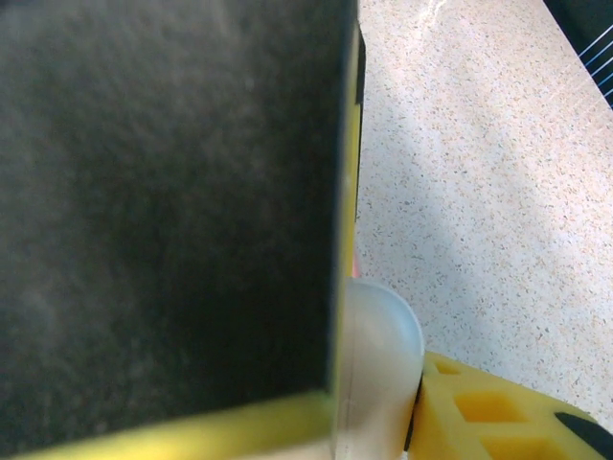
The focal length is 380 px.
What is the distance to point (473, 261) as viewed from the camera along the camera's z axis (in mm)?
351

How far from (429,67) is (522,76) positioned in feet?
0.445

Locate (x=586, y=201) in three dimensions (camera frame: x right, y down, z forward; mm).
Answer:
(312, -36, 415)

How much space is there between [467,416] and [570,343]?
349mm

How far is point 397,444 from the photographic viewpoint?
2.84 inches

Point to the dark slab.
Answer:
(163,193)

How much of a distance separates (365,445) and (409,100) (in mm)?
408

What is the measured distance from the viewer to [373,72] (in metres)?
0.421

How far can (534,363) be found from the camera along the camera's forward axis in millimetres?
324

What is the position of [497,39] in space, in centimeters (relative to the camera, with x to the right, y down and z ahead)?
(25.4, -26.0, 49.7)

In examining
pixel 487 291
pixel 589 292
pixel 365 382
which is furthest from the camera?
pixel 589 292

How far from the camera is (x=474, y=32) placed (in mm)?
493

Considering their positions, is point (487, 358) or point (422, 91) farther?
point (422, 91)

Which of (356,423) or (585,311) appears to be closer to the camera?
(356,423)

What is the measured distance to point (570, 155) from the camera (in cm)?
43.9

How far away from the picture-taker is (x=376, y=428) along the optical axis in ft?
0.217

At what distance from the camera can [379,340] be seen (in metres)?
0.064
